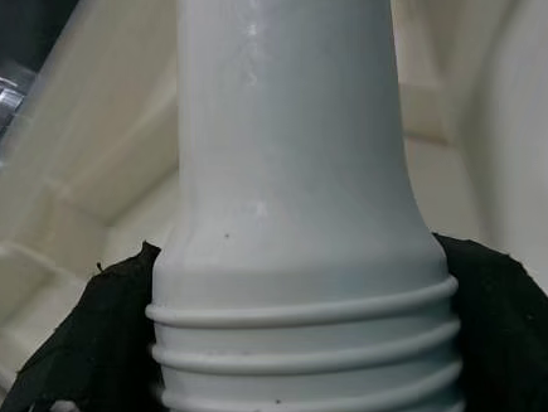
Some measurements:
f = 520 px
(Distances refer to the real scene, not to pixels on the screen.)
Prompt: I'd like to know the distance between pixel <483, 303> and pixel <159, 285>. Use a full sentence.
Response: Pixel <159, 285> lies at a distance from pixel <483, 303> of about 47 millimeters.

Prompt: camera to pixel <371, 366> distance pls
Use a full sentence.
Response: The camera depth at pixel <371, 366> is 64 millimeters.

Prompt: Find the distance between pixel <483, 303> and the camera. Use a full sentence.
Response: Pixel <483, 303> is at a depth of 73 millimeters.

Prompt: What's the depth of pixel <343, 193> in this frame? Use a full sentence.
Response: Measured from the camera, pixel <343, 193> is 71 millimeters away.

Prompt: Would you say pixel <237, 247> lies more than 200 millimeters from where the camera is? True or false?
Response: False

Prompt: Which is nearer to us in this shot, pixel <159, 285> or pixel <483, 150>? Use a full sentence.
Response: Of pixel <159, 285> and pixel <483, 150>, the camera is closer to pixel <159, 285>.

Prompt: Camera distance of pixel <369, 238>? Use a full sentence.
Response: Pixel <369, 238> lies at roughly 69 millimeters from the camera.

